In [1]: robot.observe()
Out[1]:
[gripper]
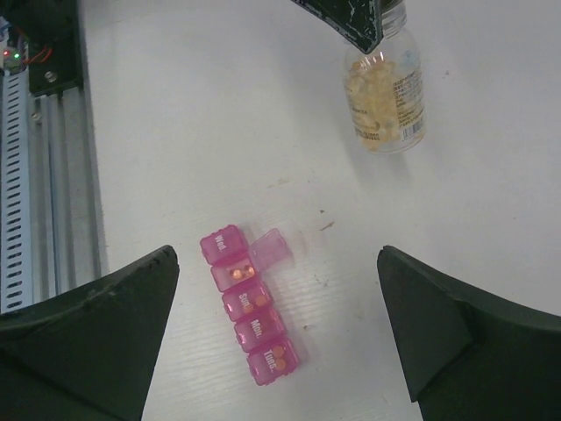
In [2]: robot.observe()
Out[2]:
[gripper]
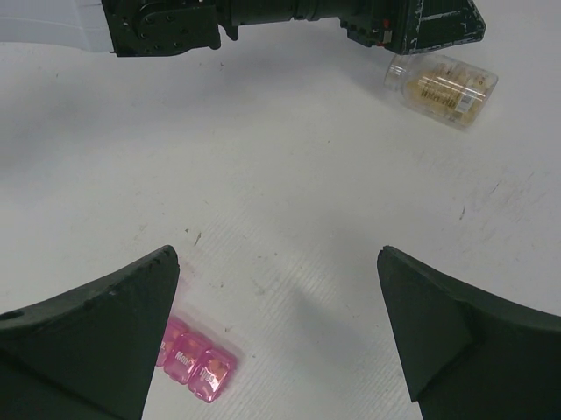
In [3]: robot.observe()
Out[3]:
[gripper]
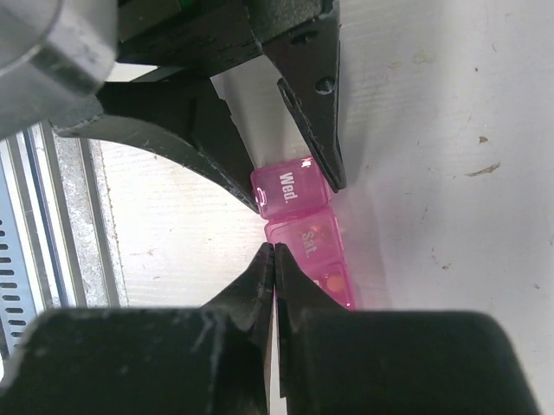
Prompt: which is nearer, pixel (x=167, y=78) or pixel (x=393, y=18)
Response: pixel (x=167, y=78)

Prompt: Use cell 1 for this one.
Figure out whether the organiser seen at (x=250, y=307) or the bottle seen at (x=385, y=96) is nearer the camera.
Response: the bottle

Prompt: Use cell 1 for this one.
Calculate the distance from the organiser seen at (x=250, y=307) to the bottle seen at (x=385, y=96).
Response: around 20.4 cm

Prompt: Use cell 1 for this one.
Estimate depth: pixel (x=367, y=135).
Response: around 24.8 cm

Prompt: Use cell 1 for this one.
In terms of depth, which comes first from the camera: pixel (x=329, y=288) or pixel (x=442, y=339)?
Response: pixel (x=442, y=339)

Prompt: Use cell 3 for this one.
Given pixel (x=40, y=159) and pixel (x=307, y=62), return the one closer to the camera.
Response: pixel (x=307, y=62)

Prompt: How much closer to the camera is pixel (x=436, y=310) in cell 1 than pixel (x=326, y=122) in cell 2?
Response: 27.8 cm

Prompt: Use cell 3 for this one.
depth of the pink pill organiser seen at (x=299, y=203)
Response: around 18.0 cm

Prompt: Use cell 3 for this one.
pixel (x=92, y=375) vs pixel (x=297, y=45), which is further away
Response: pixel (x=297, y=45)

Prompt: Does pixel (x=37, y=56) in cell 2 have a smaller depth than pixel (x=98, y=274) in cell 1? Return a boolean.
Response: false

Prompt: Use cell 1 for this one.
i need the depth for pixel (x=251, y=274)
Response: around 31.6 cm

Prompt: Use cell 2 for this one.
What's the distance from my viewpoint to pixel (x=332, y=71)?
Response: around 38.9 cm

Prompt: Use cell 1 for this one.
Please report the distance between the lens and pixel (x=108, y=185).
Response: around 38.9 cm

